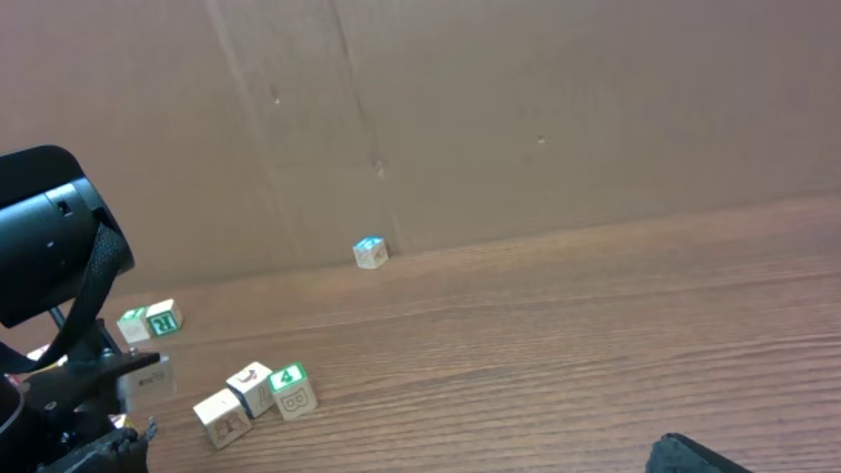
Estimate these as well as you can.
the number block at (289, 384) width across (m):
0.03
